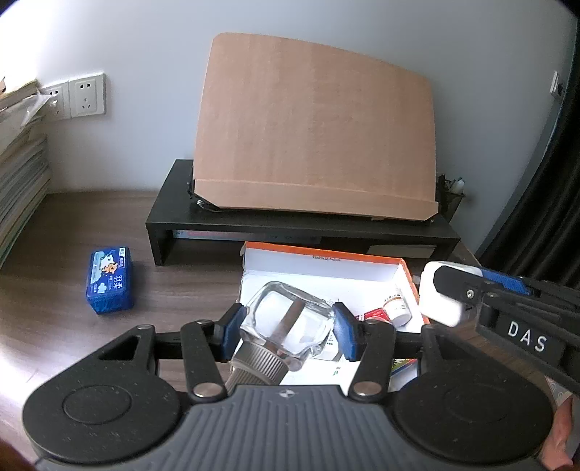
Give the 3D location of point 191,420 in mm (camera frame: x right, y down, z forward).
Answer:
(-21, 38, 47)

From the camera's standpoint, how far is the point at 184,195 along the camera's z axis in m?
0.361

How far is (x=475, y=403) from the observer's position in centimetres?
4.5

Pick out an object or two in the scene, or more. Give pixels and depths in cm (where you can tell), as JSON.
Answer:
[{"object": "charger", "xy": [440, 298], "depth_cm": 16.3}, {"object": "clear glass bottle", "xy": [290, 325]}, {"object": "tilted wooden board", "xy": [315, 134], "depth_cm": 36.3}, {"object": "small white jar", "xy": [399, 308], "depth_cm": 32.2}, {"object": "wooden desk", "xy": [174, 290], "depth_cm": 33.0}, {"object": "black monitor riser", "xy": [300, 224], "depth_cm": 35.3}]

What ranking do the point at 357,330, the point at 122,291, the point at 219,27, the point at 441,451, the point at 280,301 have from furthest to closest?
1. the point at 219,27
2. the point at 122,291
3. the point at 280,301
4. the point at 357,330
5. the point at 441,451

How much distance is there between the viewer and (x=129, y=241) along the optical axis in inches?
14.90

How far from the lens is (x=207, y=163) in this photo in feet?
1.111

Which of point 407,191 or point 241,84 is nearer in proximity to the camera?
point 241,84

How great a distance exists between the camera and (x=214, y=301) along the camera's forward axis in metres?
0.329

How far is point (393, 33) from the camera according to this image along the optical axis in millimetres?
358

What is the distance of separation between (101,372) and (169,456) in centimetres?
3.7

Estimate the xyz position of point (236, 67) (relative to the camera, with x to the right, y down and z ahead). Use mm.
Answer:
(-77, -259, 325)

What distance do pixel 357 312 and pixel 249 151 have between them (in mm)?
261

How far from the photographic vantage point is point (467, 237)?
0.746 meters

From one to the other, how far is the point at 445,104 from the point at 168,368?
677 mm

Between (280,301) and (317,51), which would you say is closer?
(280,301)

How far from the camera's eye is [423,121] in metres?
0.397

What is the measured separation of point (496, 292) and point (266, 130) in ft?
1.097
